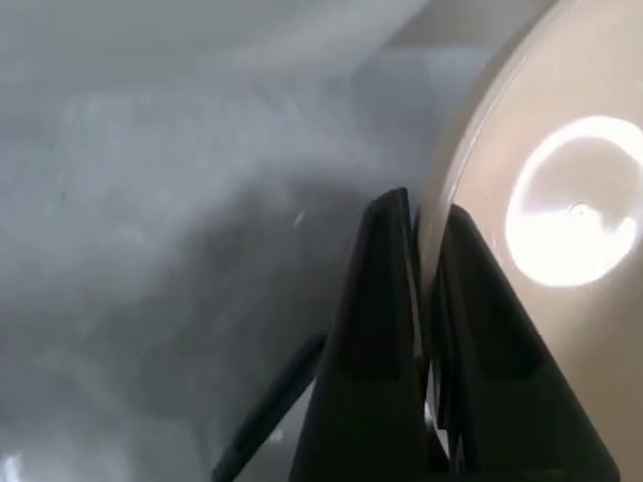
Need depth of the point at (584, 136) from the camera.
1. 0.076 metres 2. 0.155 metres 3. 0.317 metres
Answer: 2
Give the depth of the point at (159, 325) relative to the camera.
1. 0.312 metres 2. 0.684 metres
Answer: 2
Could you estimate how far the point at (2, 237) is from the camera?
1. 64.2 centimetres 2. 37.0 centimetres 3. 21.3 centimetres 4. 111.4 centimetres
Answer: 1
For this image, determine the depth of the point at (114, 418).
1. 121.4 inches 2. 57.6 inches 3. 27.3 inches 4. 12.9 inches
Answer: 3
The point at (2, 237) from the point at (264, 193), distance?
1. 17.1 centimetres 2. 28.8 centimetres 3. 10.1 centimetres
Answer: 2
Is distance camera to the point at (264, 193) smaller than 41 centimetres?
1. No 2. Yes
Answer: 1
